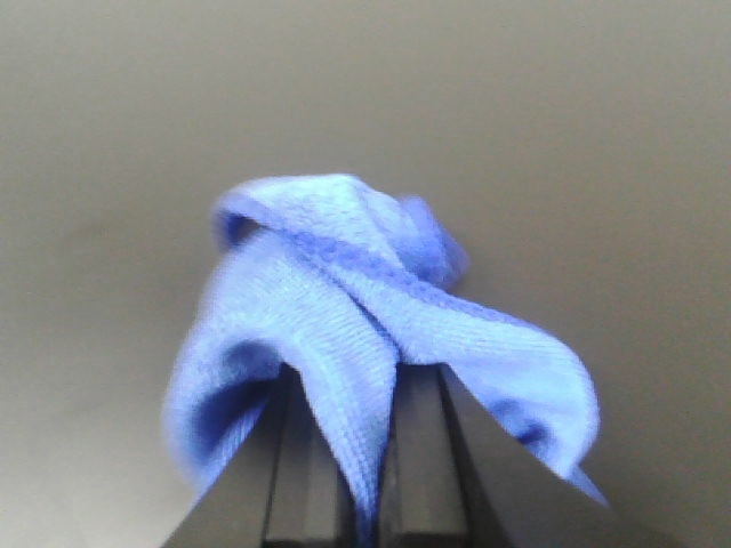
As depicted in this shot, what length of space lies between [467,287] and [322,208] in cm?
9.4

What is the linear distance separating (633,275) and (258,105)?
15.6cm

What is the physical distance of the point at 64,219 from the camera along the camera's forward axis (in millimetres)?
200

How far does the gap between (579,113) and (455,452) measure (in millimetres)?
163

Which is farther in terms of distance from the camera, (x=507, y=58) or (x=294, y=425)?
(x=507, y=58)

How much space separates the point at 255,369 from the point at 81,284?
9.9 centimetres

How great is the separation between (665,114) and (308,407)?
18.0 centimetres

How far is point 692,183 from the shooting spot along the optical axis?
0.190 metres

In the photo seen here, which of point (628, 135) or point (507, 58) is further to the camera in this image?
point (507, 58)

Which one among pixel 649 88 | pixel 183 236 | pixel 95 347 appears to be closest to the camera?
pixel 95 347

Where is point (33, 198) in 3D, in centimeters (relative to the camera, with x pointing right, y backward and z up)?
(-12.0, -20.7, 2.1)

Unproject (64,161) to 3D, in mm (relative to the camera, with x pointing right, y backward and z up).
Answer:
(-114, -217, 36)

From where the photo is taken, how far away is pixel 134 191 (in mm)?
205

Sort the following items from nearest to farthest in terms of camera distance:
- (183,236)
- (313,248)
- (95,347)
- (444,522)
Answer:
1. (444,522)
2. (313,248)
3. (95,347)
4. (183,236)

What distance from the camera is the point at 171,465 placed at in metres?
0.204

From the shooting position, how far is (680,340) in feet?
0.704

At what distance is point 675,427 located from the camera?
0.209m

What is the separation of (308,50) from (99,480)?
0.181m

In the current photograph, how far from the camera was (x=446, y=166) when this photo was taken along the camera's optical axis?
0.201 meters

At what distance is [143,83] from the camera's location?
0.240m

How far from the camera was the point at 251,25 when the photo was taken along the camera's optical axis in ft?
0.844

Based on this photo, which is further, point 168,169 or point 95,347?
point 168,169

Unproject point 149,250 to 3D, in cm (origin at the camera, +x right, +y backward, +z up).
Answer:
(-7.2, -19.0, 0.2)
